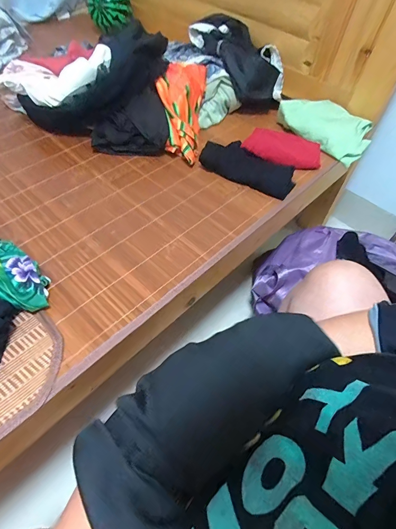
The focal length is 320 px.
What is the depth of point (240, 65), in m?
0.806
